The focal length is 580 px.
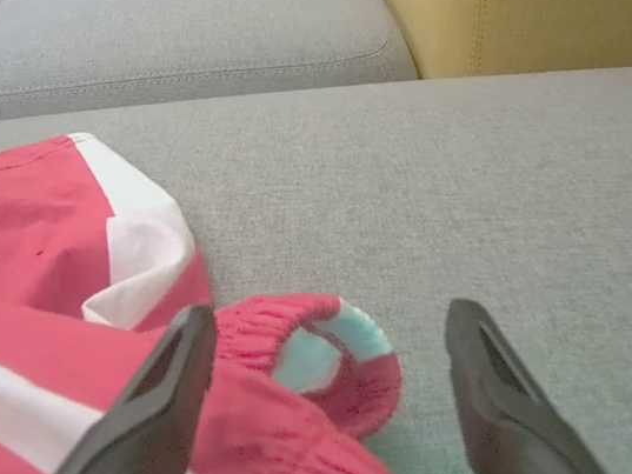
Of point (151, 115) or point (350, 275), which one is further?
point (151, 115)

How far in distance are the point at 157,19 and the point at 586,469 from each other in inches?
25.20

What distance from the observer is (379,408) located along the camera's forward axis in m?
0.143

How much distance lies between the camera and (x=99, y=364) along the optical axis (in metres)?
0.138

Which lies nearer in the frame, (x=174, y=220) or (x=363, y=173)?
(x=174, y=220)

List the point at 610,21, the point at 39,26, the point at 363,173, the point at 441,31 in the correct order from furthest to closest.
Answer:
the point at 39,26 → the point at 441,31 → the point at 610,21 → the point at 363,173

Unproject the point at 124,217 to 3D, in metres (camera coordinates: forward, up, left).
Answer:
(0.226, 0.008, 0.074)

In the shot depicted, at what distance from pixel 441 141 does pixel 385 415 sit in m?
0.185

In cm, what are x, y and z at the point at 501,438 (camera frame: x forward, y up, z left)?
(7.8, -2.8, -2.5)

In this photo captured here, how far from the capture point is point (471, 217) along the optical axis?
23.7 cm

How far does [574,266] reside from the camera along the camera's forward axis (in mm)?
209

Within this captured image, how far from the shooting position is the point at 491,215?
0.777ft

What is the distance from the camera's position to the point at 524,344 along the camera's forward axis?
0.180 meters

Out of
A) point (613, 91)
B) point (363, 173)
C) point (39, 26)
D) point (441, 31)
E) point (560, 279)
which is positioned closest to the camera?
point (560, 279)

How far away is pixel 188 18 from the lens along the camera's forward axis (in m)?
0.620

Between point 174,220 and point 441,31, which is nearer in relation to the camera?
point 174,220

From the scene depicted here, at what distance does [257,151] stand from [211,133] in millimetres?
44

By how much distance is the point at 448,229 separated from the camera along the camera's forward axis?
230mm

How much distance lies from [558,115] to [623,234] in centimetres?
11.6

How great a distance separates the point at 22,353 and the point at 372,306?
0.107m

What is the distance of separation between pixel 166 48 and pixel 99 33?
8.6cm

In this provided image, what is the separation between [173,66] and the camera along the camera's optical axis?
1.868ft

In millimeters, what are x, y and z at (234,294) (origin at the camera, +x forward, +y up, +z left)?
(207, -21, 29)
